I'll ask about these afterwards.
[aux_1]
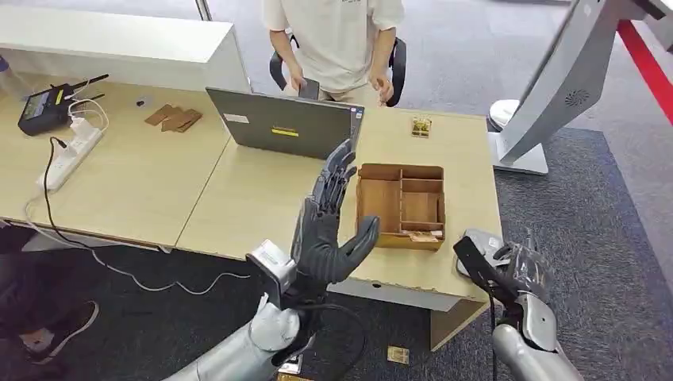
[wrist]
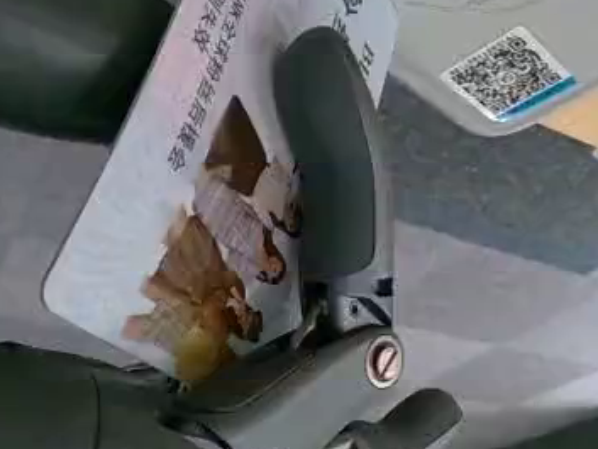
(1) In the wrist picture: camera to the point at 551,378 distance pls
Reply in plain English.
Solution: It's 9.0 ft away.
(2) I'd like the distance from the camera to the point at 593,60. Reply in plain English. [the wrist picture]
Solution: The camera is 0.5 ft from the point at 593,60.
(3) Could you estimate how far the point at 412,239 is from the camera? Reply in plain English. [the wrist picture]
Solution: The point at 412,239 sits about 6.0 ft away.
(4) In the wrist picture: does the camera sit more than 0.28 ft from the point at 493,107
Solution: yes
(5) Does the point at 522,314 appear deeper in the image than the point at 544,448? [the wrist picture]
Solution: no
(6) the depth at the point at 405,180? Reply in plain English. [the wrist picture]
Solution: 5.2 ft, roughly.
